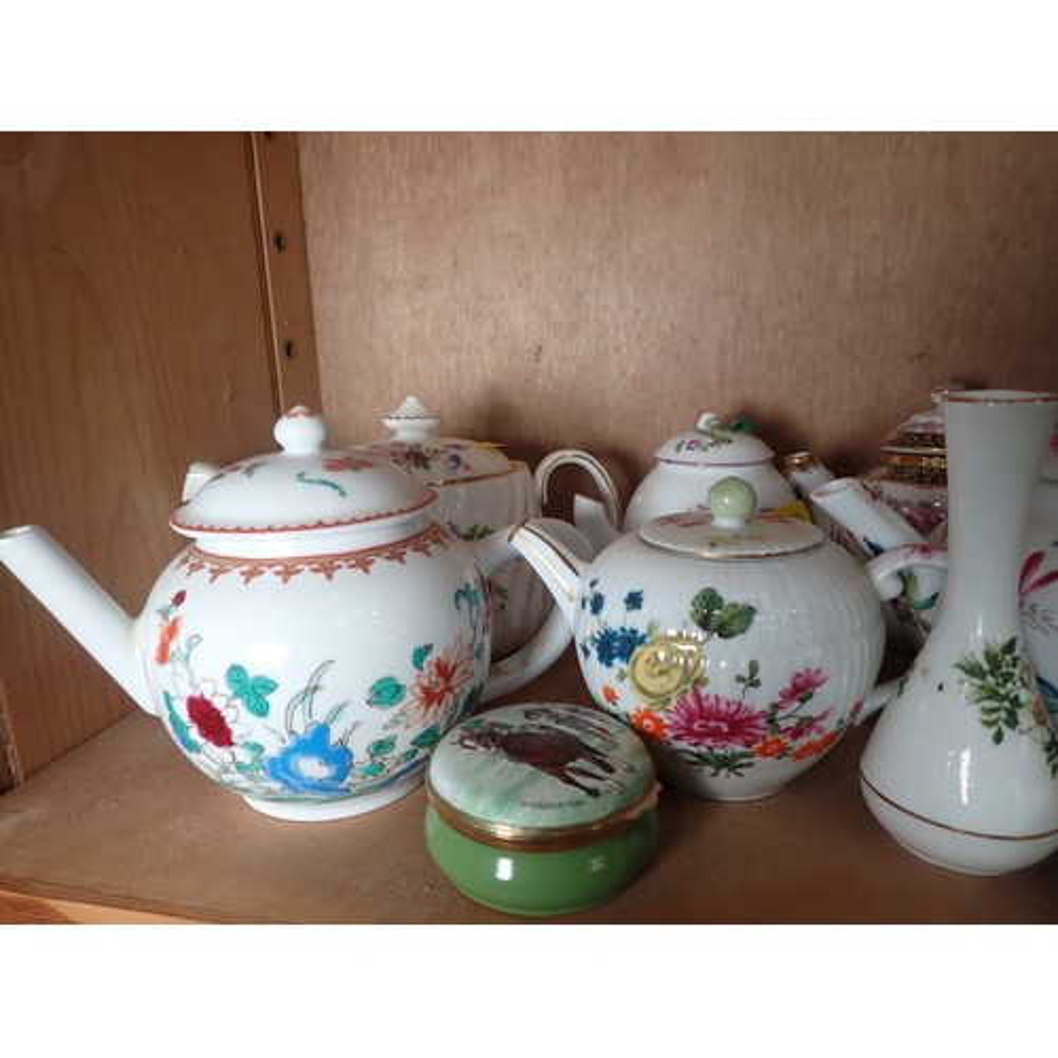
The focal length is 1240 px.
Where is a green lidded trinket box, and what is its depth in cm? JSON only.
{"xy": [542, 807], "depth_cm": 28.4}
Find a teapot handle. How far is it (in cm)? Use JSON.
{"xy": [551, 627], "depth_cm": 37.3}
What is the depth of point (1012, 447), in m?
0.283
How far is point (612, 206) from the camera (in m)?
0.451
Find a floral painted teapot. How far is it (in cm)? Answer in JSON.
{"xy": [724, 637], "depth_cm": 30.5}
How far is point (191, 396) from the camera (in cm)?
40.5
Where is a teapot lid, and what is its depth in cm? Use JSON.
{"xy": [301, 487], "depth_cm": 31.1}
